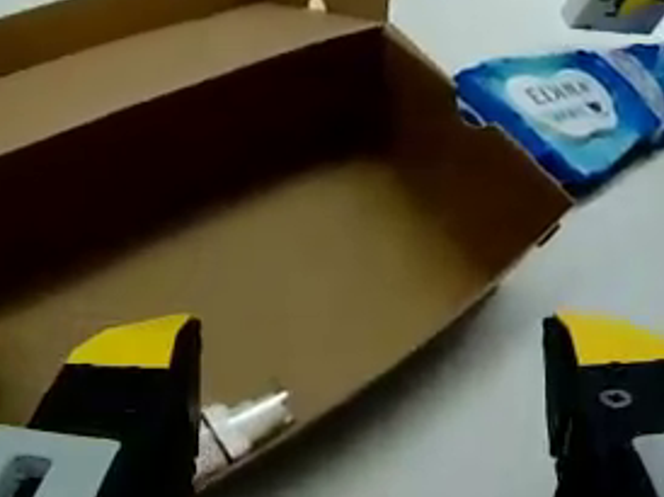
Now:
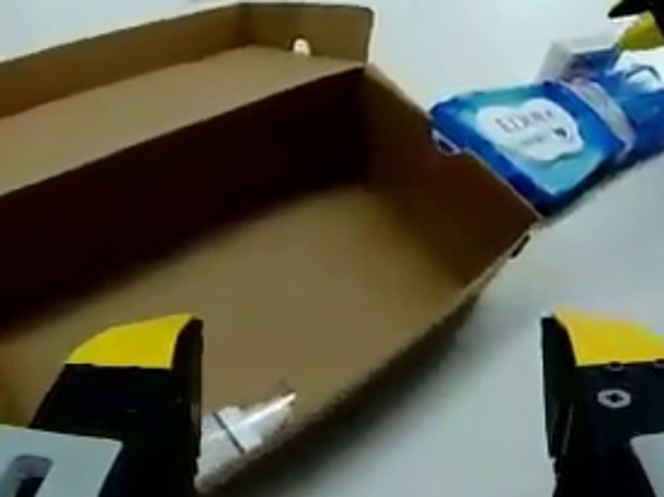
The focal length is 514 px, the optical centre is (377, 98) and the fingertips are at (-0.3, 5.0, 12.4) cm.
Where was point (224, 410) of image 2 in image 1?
[210, 409]
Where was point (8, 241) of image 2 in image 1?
out of view
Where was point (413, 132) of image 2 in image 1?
[436, 100]
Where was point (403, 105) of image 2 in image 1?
[425, 70]
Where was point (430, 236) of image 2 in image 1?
[452, 218]
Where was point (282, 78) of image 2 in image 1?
[295, 37]
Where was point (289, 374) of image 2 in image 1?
[285, 370]
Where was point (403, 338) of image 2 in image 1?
[418, 329]
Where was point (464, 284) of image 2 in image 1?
[489, 274]
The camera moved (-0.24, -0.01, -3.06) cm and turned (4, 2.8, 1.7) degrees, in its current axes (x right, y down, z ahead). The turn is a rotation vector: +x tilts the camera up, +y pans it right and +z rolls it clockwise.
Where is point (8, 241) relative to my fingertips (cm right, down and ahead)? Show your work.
In image 1: out of view, so can't triangulate
Estimated depth: about 20.4 cm
Right of the camera: about -18.7 cm
Down from the camera: about 7.3 cm
From the fingertips = (right, down, depth) - fingertips = (-18.7, 7.3, 20.4) - (-0.3, 5.0, 12.4) = (-18.4, 2.3, 8.0) cm
Between the fingers? no
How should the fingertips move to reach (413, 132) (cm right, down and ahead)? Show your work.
In image 1: (436, 100)
Lens distortion: small
Corrected for the turn = (436, 100) rotated by (-4, -2.8, -1.7) degrees = (411, 134)
Disparity in x = 411 - 413 = -2 px, too small to triangulate
Estimated depth: about 32.3 cm
Right of the camera = (x - centre x) * depth / focal length = (413 - 377) * 32.3 / 514 = 2.3 cm
Down from the camera = (y - centre y) * depth / focal length = (132 - 98) * 32.3 / 514 = 2.1 cm
From the fingertips = (right, down, depth) - fingertips = (2.3, 2.1, 32.3) - (-0.3, 5.0, 12.4) = (2.6, -2.9, 19.9) cm
Between the fingers? no
